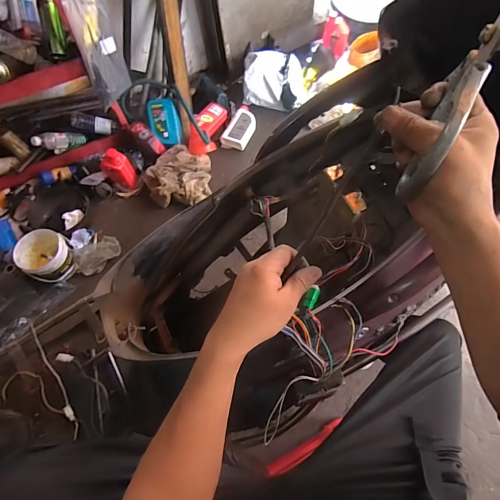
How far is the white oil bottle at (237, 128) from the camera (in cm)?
156.3
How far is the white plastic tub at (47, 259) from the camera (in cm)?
120.6
